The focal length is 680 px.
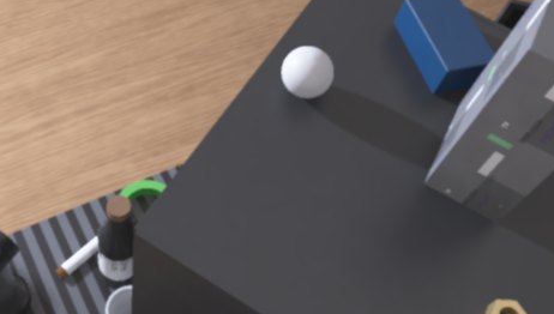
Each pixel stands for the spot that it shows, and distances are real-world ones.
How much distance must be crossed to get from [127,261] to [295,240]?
51.3 centimetres

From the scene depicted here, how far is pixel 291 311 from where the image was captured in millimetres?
481

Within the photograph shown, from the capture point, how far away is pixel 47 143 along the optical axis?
219.0cm

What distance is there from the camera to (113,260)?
94.8 cm

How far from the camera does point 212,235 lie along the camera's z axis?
1.633 ft

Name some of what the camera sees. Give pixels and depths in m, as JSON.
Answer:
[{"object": "bottle", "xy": [116, 243], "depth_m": 0.916}, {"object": "box", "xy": [543, 91], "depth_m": 0.429}, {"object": "block", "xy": [443, 41], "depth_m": 0.593}]

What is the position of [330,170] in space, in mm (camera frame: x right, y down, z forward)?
(42, 11, 545)

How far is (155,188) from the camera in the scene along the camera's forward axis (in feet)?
3.666

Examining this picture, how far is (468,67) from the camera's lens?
0.583 meters

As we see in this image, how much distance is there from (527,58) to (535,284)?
0.646ft

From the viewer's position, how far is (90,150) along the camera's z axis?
220.7 cm

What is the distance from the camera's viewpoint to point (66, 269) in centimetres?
102.9

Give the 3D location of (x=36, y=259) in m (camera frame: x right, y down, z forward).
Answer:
(-0.373, 0.159, 1.045)
